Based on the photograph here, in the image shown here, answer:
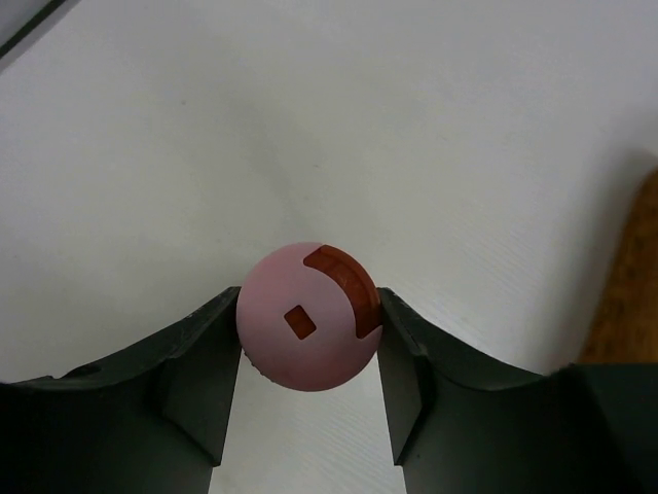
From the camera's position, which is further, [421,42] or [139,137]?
[421,42]

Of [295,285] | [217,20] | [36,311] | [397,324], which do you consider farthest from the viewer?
[217,20]

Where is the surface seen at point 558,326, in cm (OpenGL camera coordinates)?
(16.1, -5.0, -26.9)

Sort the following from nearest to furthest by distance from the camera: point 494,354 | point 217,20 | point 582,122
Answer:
point 494,354 < point 217,20 < point 582,122

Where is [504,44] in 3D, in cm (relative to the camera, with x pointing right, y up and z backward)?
(14.6, 16.6, -31.6)

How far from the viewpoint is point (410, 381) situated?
89mm

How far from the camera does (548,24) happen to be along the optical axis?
327mm

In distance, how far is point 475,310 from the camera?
0.866 ft

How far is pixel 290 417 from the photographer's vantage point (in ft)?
0.77

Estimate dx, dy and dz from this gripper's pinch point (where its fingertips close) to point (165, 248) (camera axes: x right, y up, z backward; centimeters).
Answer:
(-9.1, 1.9, -9.6)

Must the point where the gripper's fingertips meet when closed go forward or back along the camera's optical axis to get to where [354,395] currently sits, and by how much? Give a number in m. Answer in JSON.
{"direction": "forward", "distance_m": 0.092}

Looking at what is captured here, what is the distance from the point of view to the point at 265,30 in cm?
28.9

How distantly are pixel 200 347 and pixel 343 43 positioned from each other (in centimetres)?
27.0

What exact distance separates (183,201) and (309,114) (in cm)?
10.5

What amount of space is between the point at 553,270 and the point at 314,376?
0.23 metres

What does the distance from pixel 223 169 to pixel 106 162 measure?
73mm

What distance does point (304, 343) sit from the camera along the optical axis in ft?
0.40

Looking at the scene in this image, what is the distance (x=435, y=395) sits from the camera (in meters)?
0.07

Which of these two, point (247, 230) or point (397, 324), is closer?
point (397, 324)

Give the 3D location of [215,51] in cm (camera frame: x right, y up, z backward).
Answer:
(-7.5, 14.1, -28.0)

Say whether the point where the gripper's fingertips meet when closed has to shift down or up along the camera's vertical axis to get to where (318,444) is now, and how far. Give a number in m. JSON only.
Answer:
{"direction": "down", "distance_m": 0.095}

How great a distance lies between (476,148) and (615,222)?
0.385ft

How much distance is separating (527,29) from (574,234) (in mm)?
173

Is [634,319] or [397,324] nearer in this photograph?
[397,324]

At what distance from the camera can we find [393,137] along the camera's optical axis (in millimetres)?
284

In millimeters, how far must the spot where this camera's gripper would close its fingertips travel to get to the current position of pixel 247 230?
118

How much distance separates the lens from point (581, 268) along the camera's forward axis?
0.28 meters
